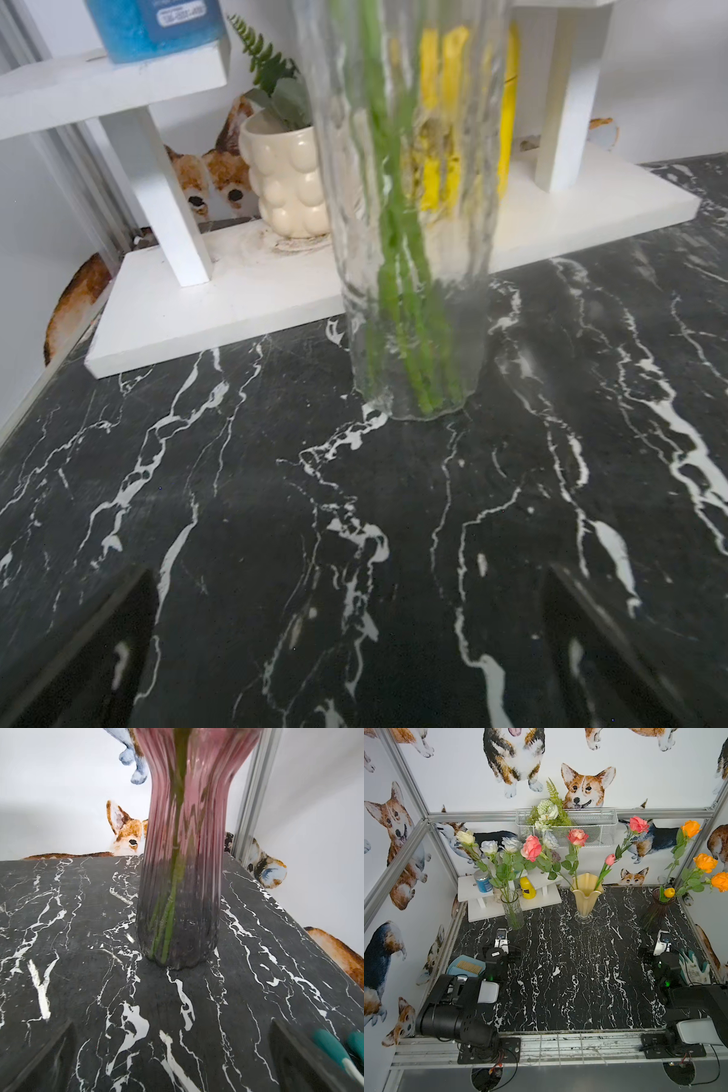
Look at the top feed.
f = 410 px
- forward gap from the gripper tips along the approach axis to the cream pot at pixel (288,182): 285 millimetres.
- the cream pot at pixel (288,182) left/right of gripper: Left.
